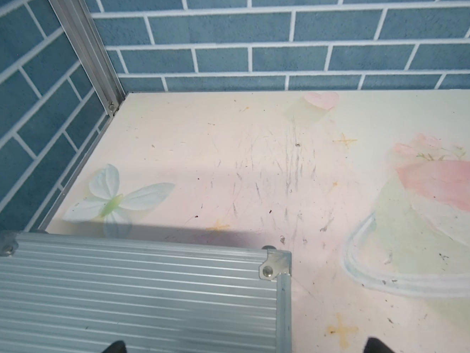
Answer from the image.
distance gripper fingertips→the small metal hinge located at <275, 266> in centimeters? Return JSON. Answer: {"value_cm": 5.6}
